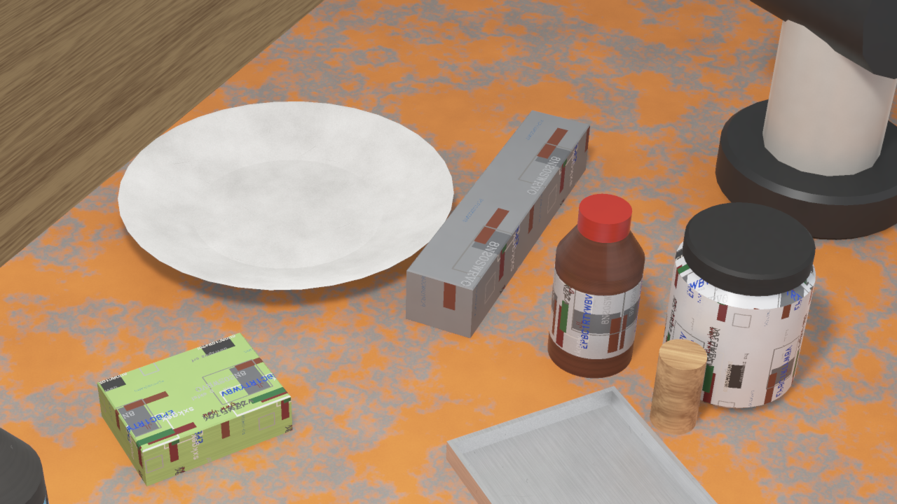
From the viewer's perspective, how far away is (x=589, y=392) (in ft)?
2.965

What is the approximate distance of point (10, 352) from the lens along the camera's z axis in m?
0.916

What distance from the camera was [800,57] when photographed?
3.270ft

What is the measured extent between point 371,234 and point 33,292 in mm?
217

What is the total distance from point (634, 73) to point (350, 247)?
12.63 inches

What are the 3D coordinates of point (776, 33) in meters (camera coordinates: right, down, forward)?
(0.268, -0.178, 1.264)

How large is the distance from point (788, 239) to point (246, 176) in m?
0.388

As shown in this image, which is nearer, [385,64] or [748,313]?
[748,313]

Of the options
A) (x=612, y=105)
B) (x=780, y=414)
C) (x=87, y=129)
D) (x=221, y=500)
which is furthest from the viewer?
(x=87, y=129)

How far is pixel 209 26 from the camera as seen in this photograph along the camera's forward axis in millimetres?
3171

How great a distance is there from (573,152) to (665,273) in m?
0.110

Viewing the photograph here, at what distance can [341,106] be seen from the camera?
110.7 centimetres

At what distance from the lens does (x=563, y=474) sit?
84.4 centimetres

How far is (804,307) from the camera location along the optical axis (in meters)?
0.862

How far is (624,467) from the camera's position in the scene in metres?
0.850

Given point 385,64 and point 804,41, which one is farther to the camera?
point 385,64

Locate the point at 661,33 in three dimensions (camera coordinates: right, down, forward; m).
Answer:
(0.174, -0.178, 1.259)
